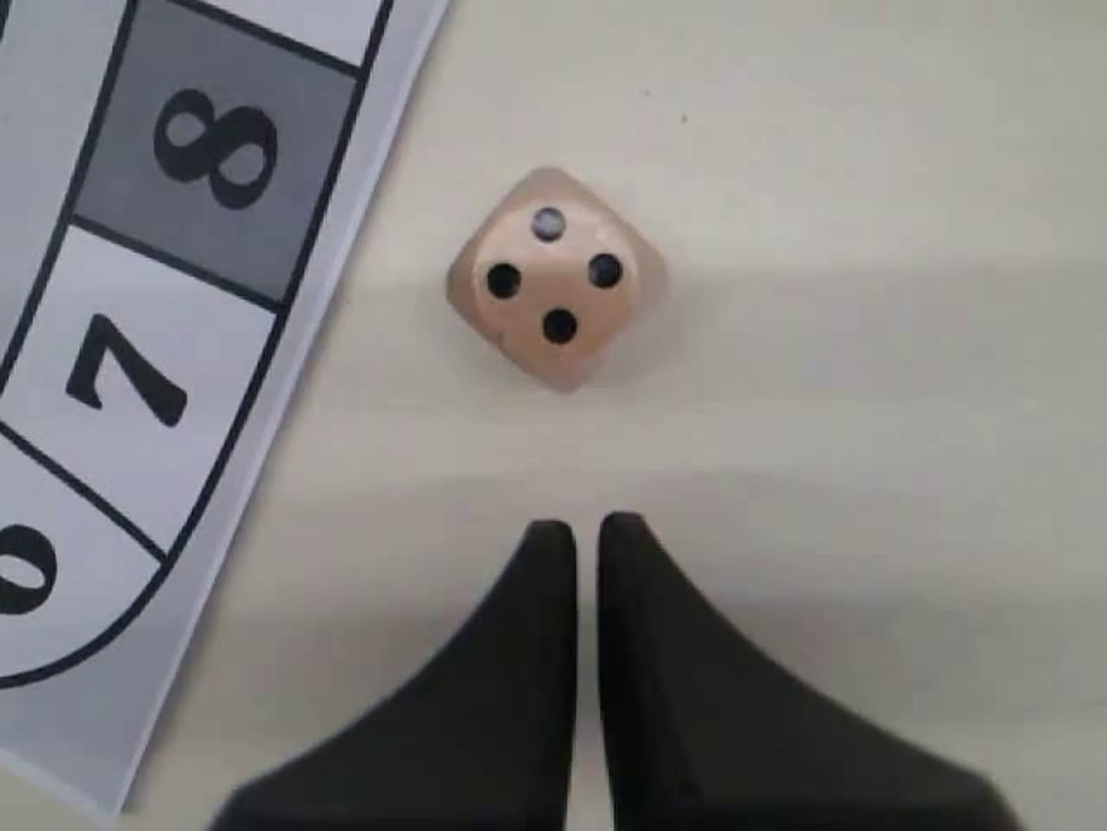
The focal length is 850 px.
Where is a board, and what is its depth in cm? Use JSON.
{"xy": [198, 142], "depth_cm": 16.4}
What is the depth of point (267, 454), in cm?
16.9
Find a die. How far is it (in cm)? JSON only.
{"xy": [556, 276], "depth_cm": 13.5}
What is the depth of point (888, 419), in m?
0.163
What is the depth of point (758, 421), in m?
0.164
